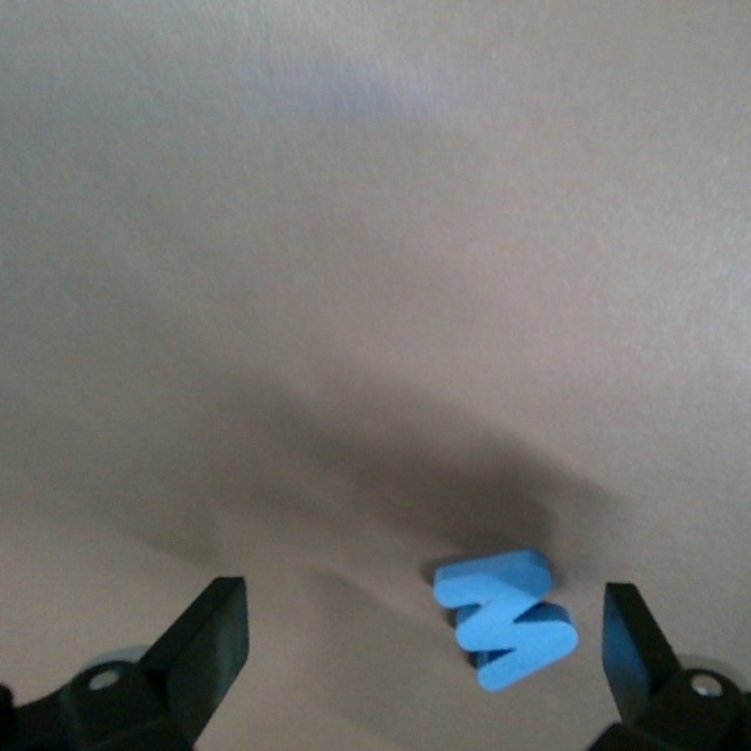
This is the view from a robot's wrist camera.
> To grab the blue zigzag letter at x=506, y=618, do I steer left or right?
Pretty sure it's right.
